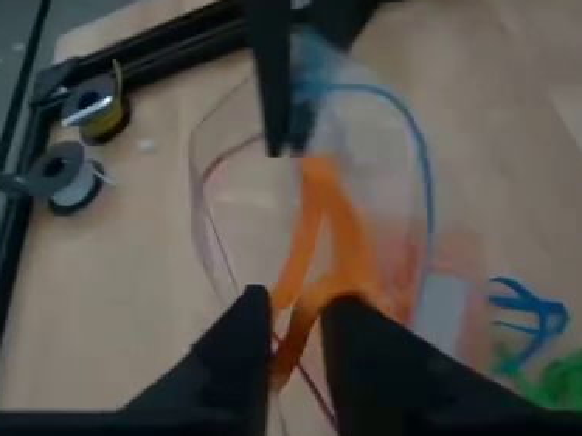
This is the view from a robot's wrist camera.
Could you check which is nearer to the camera, pixel (x=137, y=303) or pixel (x=48, y=152)?
Answer:
pixel (x=137, y=303)
Pick the farther one: pixel (x=235, y=101) or pixel (x=238, y=354).
Answer:
pixel (x=235, y=101)
Estimate the true distance between pixel (x=536, y=391) and pixel (x=238, y=354). [m] Digits only.
Answer:
0.25
How far does the camera sit from pixel (x=182, y=225) (m)? Digits only.
Answer:
0.42
Which has the lower depth value, pixel (x=61, y=174) or pixel (x=536, y=391)?
Answer:
pixel (x=536, y=391)
